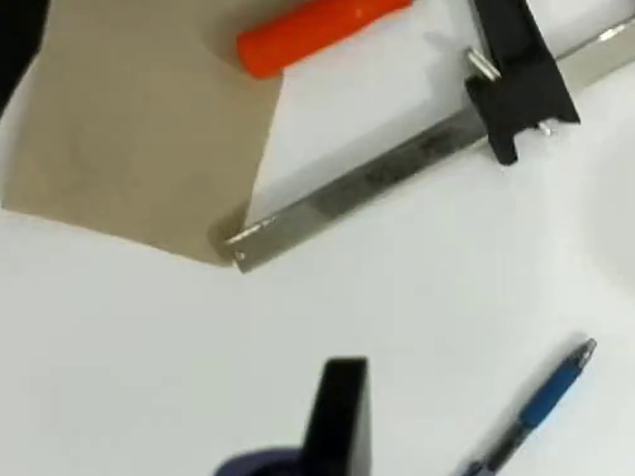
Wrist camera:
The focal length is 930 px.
direct distance the pen @ (x=519, y=439)–pixel (x=469, y=324)	0.065 m
distance camera to the orange-handled bar clamp @ (x=326, y=19)	0.419 m
real distance pixel (x=543, y=18) to the orange-handled bar clamp @ (x=326, y=19)	0.102 m
distance from pixel (x=378, y=103) to pixel (x=568, y=86)	0.090 m
